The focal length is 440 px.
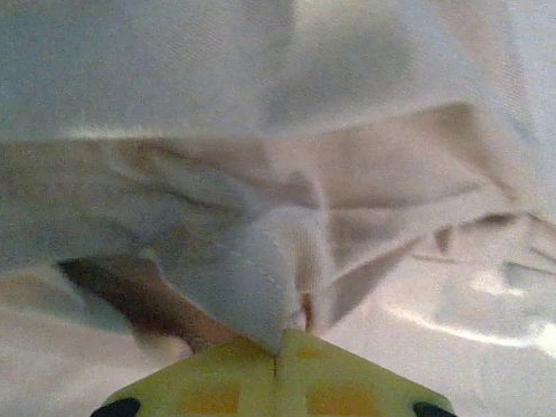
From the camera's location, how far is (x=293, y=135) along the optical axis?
0.095 metres

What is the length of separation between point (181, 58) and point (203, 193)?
0.093 feet

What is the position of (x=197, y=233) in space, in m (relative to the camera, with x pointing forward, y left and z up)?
(0.094, 0.017, -0.005)

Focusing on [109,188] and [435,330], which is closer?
[109,188]

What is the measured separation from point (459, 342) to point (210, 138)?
0.122 metres

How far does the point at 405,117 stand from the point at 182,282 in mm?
64

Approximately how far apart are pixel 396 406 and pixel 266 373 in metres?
0.021

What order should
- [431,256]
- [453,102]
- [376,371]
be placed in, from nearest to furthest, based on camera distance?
[376,371] < [453,102] < [431,256]

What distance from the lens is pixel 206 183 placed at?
0.308ft

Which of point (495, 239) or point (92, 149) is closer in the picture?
point (92, 149)

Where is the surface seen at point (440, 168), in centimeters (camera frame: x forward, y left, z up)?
(11.3, -4.2, 1.0)

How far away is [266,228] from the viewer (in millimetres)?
97

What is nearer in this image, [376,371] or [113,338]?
[376,371]

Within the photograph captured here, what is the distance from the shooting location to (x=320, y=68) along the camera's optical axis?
92 mm

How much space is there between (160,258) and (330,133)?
0.154 feet

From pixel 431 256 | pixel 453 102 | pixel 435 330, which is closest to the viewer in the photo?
pixel 453 102

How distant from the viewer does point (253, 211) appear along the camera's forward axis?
0.318 ft

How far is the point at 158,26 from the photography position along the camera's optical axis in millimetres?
81

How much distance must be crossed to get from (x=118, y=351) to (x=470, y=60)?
4.52 inches

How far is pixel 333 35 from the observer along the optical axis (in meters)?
0.091

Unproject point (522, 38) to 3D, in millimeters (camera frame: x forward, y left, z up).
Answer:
(112, -64, 44)

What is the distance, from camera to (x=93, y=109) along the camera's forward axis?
0.080m

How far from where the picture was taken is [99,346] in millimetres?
109
